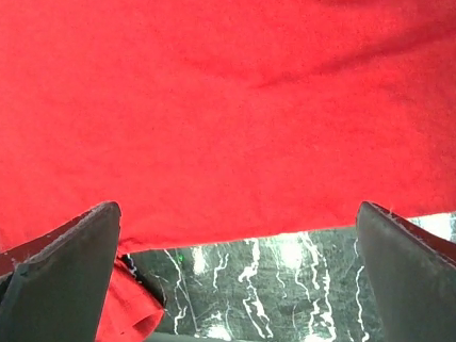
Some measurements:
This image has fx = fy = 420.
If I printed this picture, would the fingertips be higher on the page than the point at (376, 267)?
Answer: yes
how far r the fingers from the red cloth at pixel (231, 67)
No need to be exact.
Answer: 8 inches
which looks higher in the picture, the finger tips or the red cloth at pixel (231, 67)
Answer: the red cloth at pixel (231, 67)
